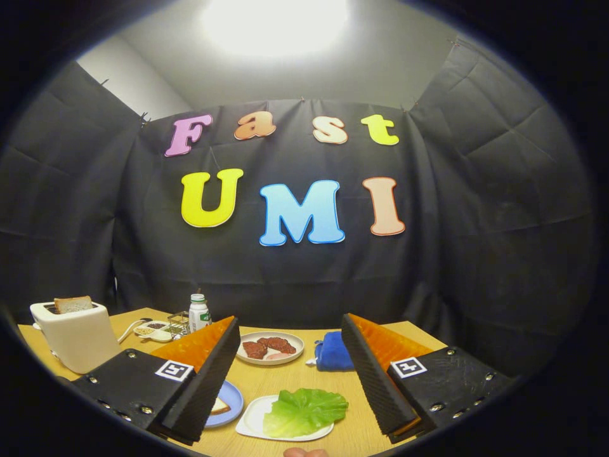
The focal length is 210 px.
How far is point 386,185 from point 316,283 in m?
0.612

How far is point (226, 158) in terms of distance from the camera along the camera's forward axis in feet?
3.177

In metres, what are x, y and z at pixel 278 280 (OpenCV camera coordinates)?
(-0.103, 0.246, 0.822)

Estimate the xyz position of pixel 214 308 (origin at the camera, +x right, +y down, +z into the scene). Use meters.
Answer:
(-0.389, 0.399, 0.780)

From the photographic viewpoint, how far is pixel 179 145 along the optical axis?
99.0 centimetres

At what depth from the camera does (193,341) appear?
0.091 meters

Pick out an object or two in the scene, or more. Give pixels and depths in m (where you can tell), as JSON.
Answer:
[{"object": "small white bottle", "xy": [199, 312], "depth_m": 0.438}, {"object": "white tray", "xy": [252, 419]}, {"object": "wooden table", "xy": [289, 381], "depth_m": 0.338}, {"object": "white toaster", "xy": [78, 336]}, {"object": "blue plate", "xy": [230, 400]}, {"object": "small dish", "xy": [154, 329], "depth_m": 0.460}]

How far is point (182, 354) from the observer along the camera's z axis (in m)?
0.074

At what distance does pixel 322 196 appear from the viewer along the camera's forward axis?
0.906 m

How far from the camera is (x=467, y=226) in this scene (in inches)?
28.76

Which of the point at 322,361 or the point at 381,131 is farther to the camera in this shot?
the point at 381,131

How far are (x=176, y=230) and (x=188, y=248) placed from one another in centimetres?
12.7

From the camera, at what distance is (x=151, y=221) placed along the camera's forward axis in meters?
0.854

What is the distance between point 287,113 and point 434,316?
1.477 meters

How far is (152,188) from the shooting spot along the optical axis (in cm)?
90.5

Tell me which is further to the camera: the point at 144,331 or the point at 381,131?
the point at 381,131

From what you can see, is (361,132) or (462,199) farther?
(361,132)

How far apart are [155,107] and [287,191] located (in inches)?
74.82
